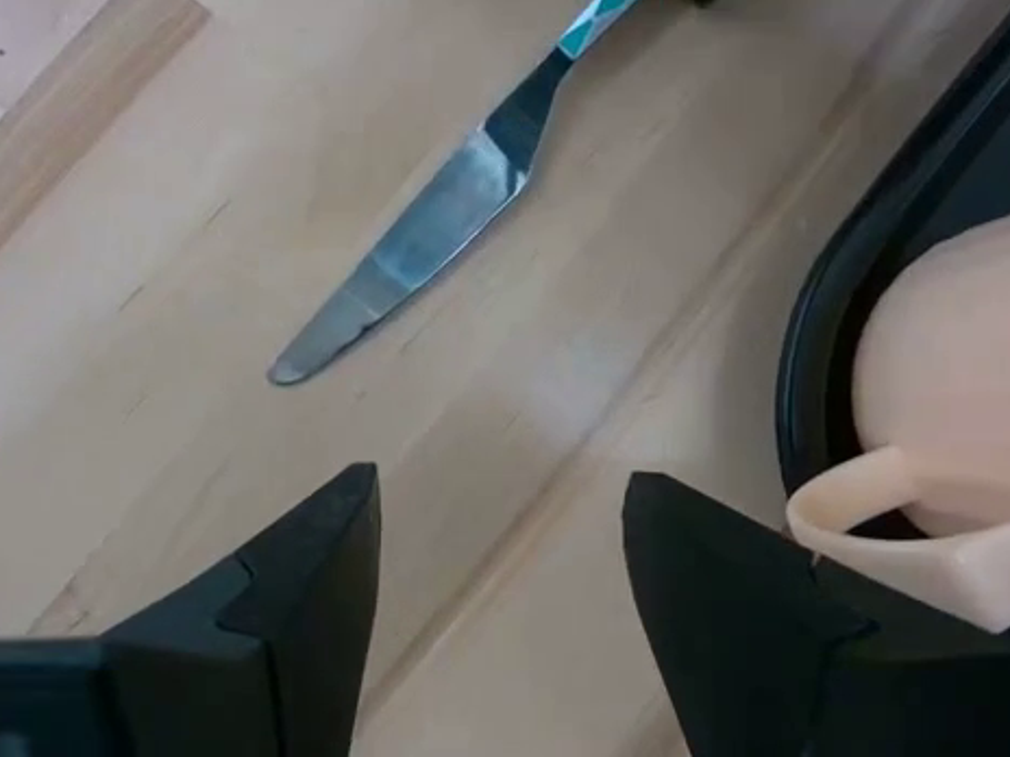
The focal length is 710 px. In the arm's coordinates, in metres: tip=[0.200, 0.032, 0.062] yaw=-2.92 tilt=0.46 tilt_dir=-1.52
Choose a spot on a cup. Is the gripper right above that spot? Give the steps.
Cup: at (1000, 433)
Going straight down, the gripper lands at: (456, 477)
Error right in the image ≈ 0.093 m
Error up in the image ≈ 0.009 m
Image right, in the arm's axes = (cos(yaw), sin(yaw)) = (cos(-2.92), sin(-2.92)) = (-0.976, -0.220)
Image up, in the arm's axes = (-sin(yaw), cos(yaw)) = (0.220, -0.976)
Move = error right × image right + error up × image up = 0.093 × (-0.976, -0.220) + 0.009 × (0.220, -0.976) = (-0.089, -0.029) m
New position = tip + move = (0.200, 0.032) + (-0.089, -0.029) = (0.111, 0.003) m
Length of the move = √((-0.089)² + (-0.029)²) = 0.094 m
Lined up (within 0.02 m)? 0.094 ≥ 0.02, so no
